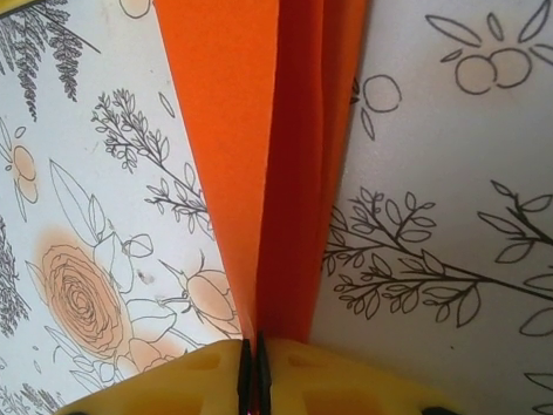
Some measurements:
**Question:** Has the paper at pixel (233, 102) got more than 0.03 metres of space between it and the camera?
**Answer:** Yes.

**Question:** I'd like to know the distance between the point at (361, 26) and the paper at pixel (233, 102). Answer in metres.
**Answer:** Approx. 0.024 metres.

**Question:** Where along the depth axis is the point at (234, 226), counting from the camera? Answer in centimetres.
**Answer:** Approx. 8.6 centimetres.

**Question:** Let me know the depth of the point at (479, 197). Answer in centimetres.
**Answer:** Approx. 6.6 centimetres.

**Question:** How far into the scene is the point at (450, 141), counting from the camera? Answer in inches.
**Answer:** Approx. 2.6 inches.

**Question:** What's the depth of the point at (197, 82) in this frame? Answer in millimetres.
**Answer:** Approx. 80 millimetres.

